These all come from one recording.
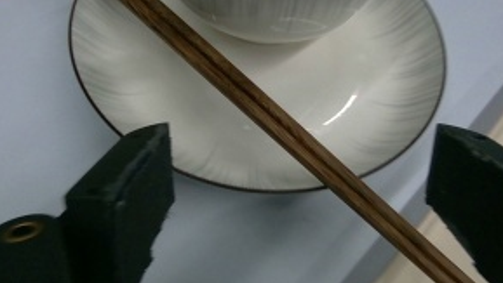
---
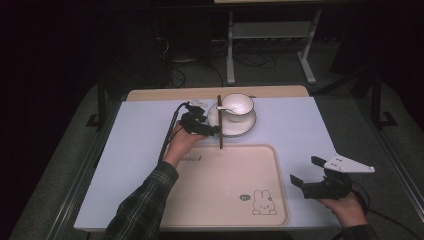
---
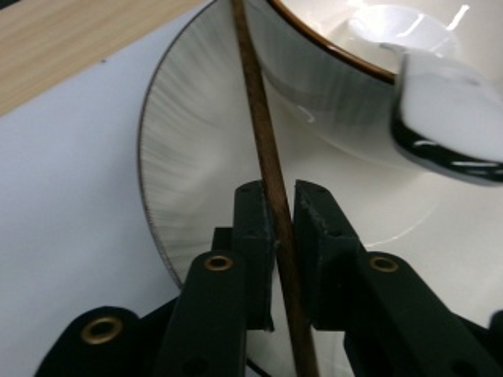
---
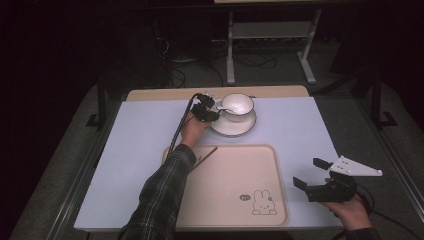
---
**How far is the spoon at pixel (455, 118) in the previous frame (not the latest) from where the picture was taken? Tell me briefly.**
Looks like 0.046 metres.

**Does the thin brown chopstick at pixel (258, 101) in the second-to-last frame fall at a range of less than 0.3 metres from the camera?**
yes

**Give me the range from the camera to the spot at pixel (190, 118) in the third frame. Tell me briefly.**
Close to 0.128 metres.

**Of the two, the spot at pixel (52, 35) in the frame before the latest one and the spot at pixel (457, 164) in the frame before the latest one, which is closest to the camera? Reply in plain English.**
The spot at pixel (457, 164) in the frame before the latest one, by the look of it.

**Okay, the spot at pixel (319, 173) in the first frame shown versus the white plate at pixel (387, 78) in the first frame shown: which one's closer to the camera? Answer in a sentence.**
The spot at pixel (319, 173) in the first frame shown is in front.

